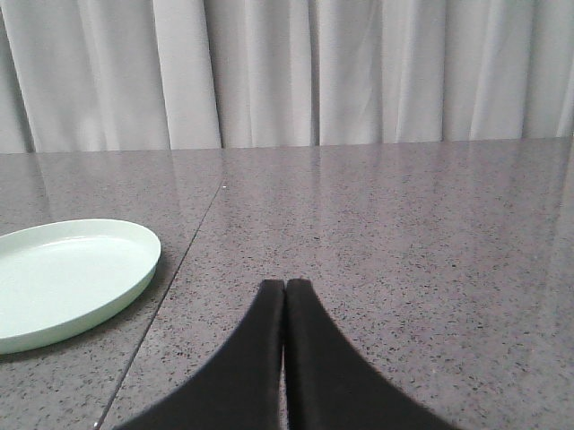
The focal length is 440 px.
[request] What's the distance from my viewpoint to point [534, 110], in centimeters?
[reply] 79.2 centimeters
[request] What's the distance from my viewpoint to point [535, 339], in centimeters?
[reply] 29.6 centimeters
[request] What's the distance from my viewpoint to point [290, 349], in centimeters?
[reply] 9.3 centimeters
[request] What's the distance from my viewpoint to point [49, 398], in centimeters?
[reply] 26.4 centimeters
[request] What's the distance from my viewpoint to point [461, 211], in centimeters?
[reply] 49.9 centimeters
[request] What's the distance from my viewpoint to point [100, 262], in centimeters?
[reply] 40.8 centimeters
